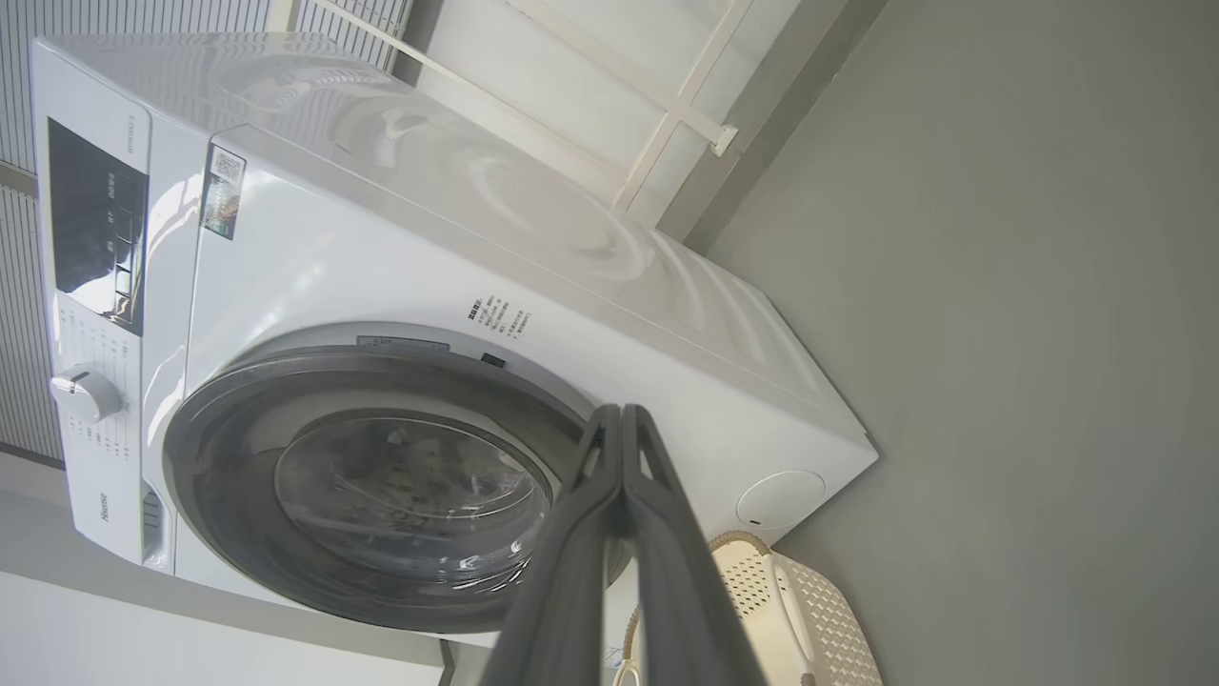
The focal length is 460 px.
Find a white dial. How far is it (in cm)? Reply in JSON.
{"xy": [87, 396], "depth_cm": 40.7}
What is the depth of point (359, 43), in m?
0.900
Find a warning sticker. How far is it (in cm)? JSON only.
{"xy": [501, 315], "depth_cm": 37.8}
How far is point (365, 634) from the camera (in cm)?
145.0
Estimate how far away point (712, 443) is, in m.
0.468
